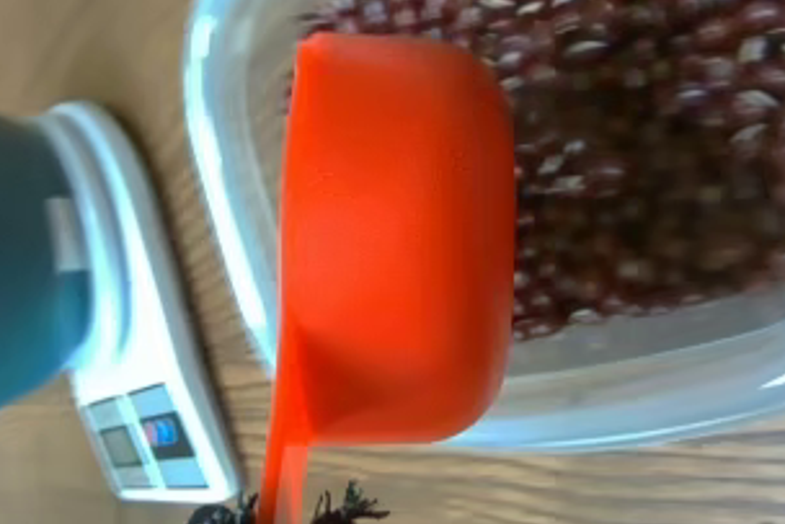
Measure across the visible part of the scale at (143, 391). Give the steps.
True size ≈ 21.1 cm
Edge pixels: (57, 109), (177, 501)
Size in the image = √((177 − 57)² + (501 − 109)²) = 410 px
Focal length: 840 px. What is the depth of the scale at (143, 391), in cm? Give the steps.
Distance from the camera = focal length × true size / size in the image = 840 × 21.1 / 410 = 43.2 cm
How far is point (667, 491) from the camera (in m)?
0.206
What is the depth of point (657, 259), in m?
0.159
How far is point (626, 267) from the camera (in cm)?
16.5
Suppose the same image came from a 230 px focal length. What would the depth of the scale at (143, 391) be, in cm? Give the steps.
Distance from the camera = focal length × true size / size in the image = 230 × 21.1 / 410 = 11.8 cm
